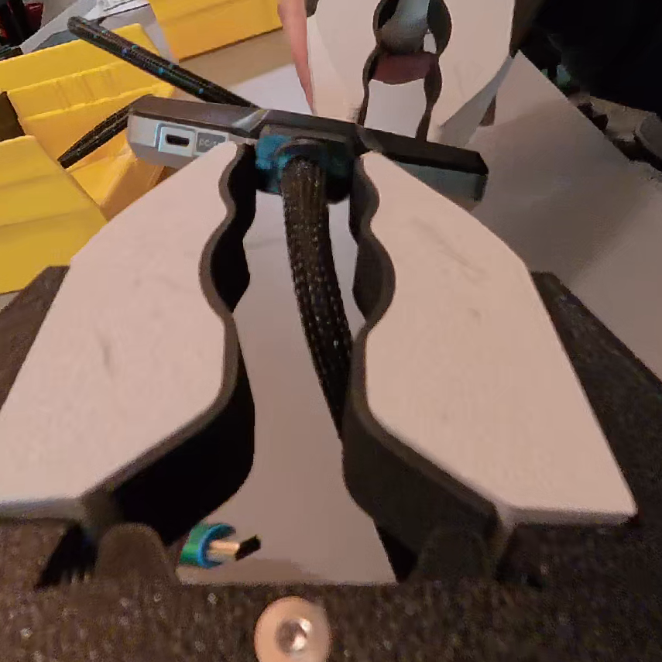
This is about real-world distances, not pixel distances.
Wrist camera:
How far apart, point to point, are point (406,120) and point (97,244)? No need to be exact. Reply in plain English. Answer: The distance is about 36 cm.
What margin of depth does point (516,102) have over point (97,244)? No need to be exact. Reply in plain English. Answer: Roughly 32 cm farther from the camera.
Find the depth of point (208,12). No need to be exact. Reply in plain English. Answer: Close to 69 cm.
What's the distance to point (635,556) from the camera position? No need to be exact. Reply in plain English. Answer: About 7 cm.
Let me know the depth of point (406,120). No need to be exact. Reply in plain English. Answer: About 41 cm.
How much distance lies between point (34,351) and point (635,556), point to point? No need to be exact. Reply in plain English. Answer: Straight line: 7 cm.
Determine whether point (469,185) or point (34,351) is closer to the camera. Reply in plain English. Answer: Point (34,351) is in front.
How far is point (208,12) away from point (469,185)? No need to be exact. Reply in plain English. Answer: Close to 66 cm.
